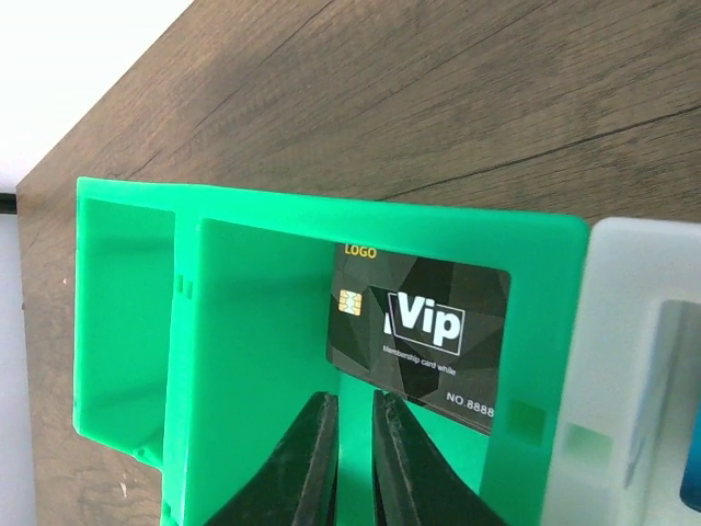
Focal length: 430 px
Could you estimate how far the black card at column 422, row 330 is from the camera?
145 millimeters
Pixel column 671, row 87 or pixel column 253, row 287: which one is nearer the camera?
pixel column 671, row 87
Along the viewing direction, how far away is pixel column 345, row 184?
203 millimeters
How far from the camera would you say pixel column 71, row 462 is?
505 millimeters
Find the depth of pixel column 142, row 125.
348 millimeters
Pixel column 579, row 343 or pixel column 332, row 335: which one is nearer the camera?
pixel column 579, row 343
